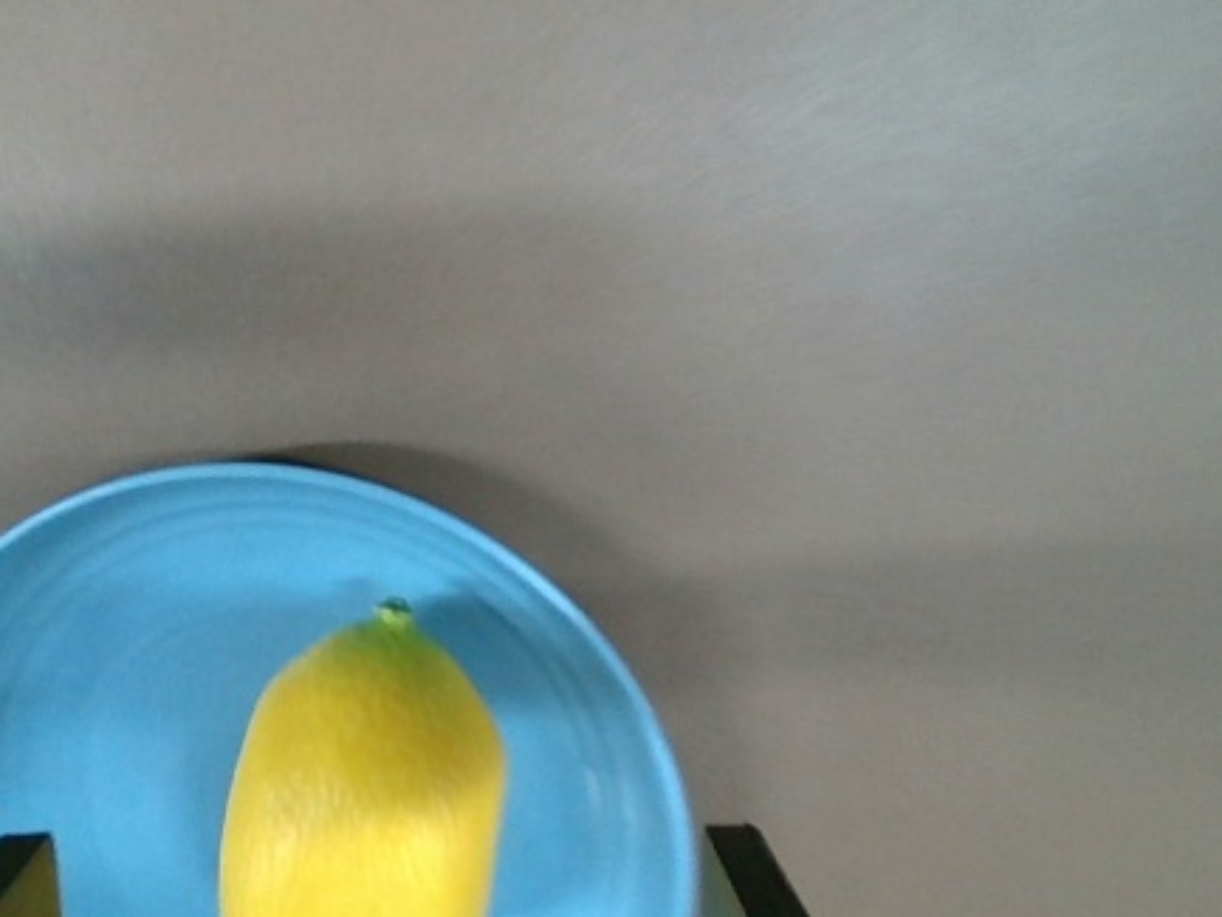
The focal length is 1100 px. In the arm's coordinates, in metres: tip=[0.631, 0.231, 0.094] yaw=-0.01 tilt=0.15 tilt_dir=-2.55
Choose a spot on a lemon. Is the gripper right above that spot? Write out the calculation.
Lemon: pixel (362, 819)
Going straight down, the gripper lands at: (438, 669)
Offset right in the image ≈ -0.012 m
Offset up in the image ≈ -0.021 m
Image right, in the arm's axes = (cos(yaw), sin(yaw)) = (cos(-0.01), sin(-0.01)) = (1.000, -0.010)
Image up, in the arm's axes = (-sin(yaw), cos(yaw)) = (0.010, 1.000)
Move = offset right × image right + offset up × image up = -0.012 × (1.000, -0.010) + (-0.021) × (0.010, 1.000) = (-0.012, -0.021) m
New position = tip + move = (0.631, 0.231) + (-0.012, -0.021) = (0.619, 0.210) m
Distance to move = √((-0.012)² + (-0.021)²) = 0.024 m
Lined up (within 0.02 m)? 0.024 ≥ 0.02, so no
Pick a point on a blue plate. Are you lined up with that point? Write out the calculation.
Blue plate: pixel (52, 695)
Going straight down, the gripper lands at: (438, 669)
Offset right in the image ≈ -0.100 m
Offset up in the image ≈ -0.022 m
Image right, in the arm's axes = (cos(yaw), sin(yaw)) = (cos(-0.01), sin(-0.01)) = (1.000, -0.010)
Image up, in the arm's axes = (-sin(yaw), cos(yaw)) = (0.010, 1.000)
Move = offset right × image right + offset up × image up = -0.100 × (1.000, -0.010) + (-0.022) × (0.010, 1.000) = (-0.100, -0.021) m
New position = tip + move = (0.631, 0.231) + (-0.100, -0.021) = (0.531, 0.210) m
Distance to move = √((-0.100)² + (-0.021)²) = 0.102 m
Lined up (within 0.02 m)? 0.102 ≥ 0.02, so no
